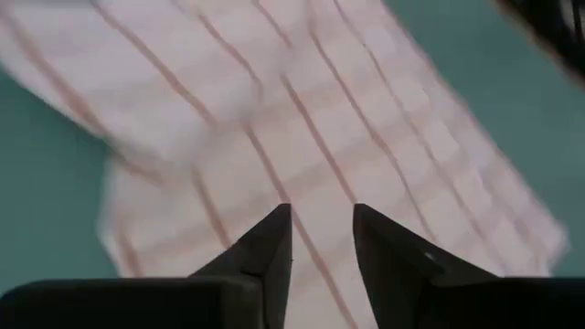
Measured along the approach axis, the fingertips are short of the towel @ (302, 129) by 17.5 cm.
